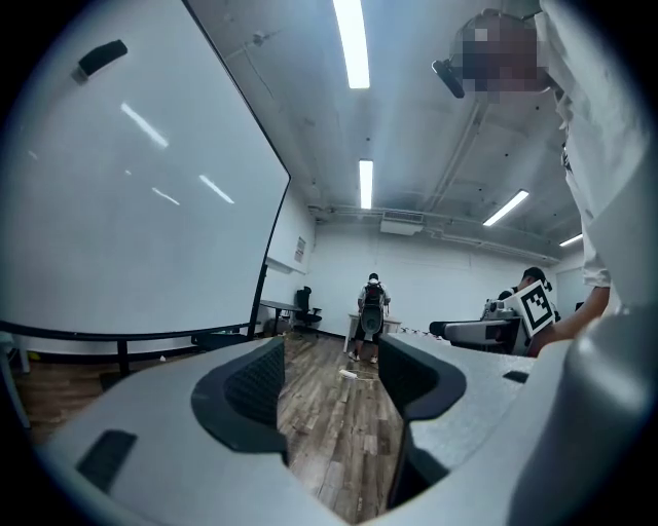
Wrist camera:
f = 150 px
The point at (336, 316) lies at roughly 406 centimetres from the camera.
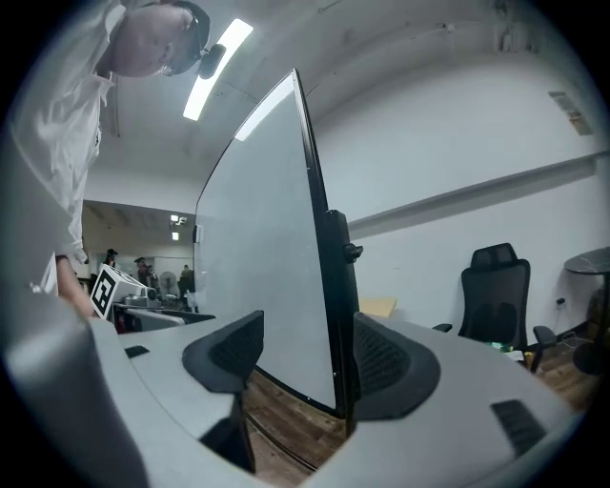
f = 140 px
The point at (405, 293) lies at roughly 110 centimetres from the camera.
